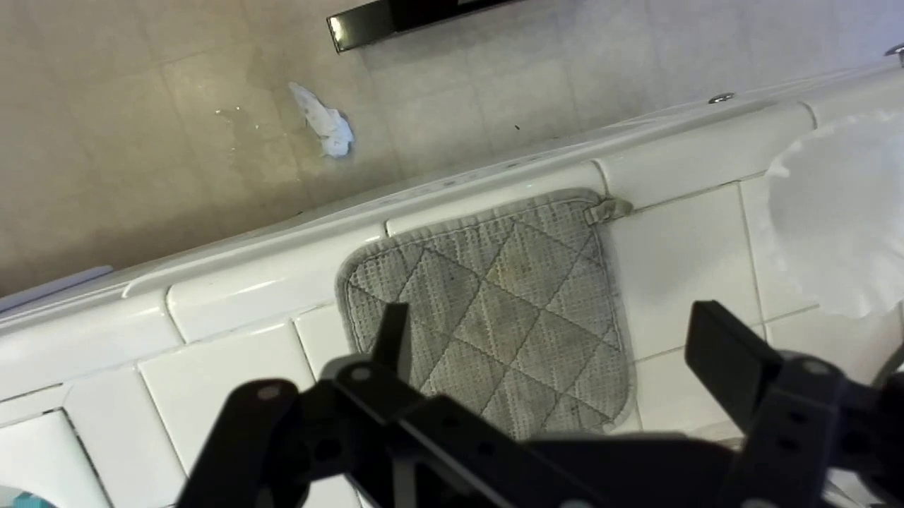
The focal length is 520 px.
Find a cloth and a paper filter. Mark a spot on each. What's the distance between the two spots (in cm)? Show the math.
Cloth: at (501, 304), depth: about 37.7 cm
Paper filter: at (840, 219), depth: about 37.8 cm
Gap in the image plane: about 25.4 cm
Depth gap = 37.8 - 37.7 = 0.1 cm
Distance = sqrt(gap in the image plane^2 + depth gap^2) = sqrt(25.4^2 + 0.1^2) = 25.4 cm
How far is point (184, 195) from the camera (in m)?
1.247
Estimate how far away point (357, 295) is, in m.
0.365
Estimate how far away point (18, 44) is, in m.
1.176
